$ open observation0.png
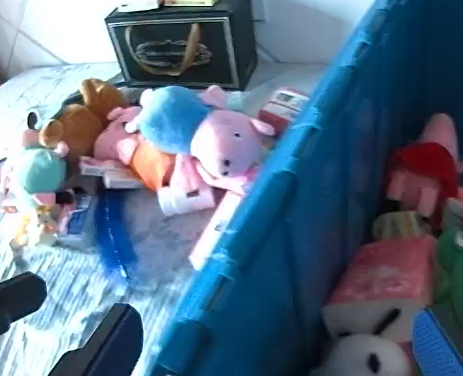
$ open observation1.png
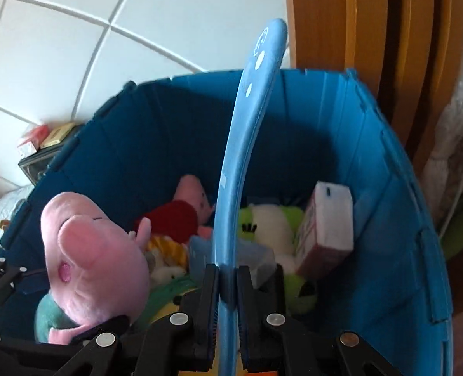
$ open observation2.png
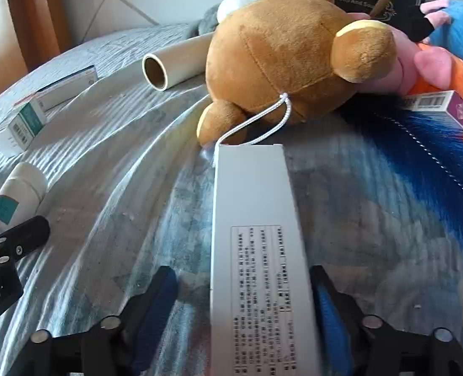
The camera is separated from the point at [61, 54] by 51 cm.
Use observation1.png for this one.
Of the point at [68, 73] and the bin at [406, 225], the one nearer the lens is the bin at [406, 225].
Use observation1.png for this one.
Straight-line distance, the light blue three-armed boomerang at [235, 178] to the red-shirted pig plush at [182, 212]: 32 cm.
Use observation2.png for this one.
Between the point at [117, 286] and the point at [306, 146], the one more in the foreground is the point at [117, 286].
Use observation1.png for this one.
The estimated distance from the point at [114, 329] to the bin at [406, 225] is 22 cm.
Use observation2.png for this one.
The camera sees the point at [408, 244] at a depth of 12 cm.
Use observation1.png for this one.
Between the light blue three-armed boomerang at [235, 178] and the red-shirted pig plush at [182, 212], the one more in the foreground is the light blue three-armed boomerang.
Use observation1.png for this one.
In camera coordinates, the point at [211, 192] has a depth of 54 cm.
